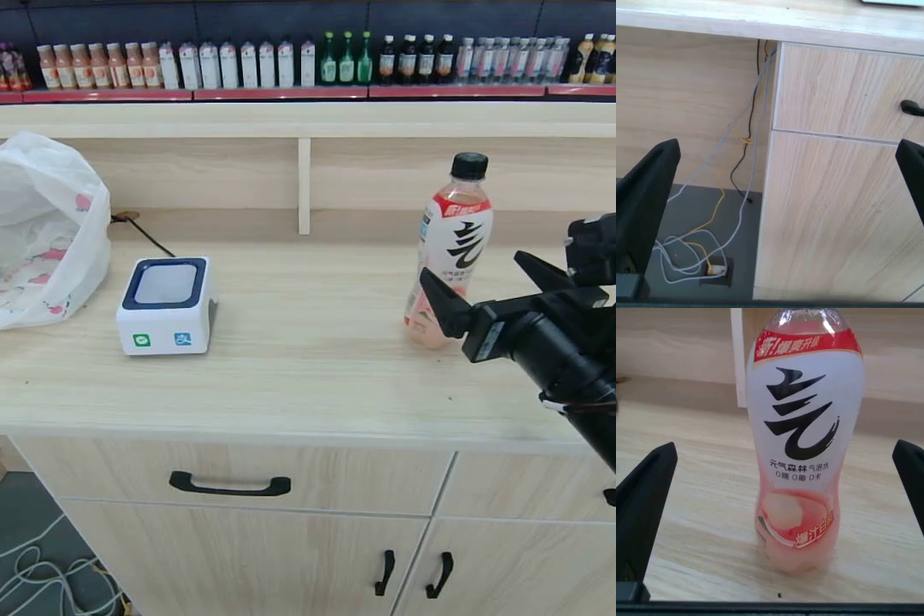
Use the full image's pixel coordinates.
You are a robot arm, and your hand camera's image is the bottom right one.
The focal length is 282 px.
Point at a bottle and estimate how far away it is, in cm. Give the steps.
Location: (803, 444)
Endpoints: (754, 440), (849, 440)
Size in pixels = 849 − 754 = 95 px
True size ≈ 5.4 cm
Depth = focal length × true size / size in pixels = 282 × 5.4 / 95 = 16.0 cm
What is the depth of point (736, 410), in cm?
47.7
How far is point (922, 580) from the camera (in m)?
0.215
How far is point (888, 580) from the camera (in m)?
0.216
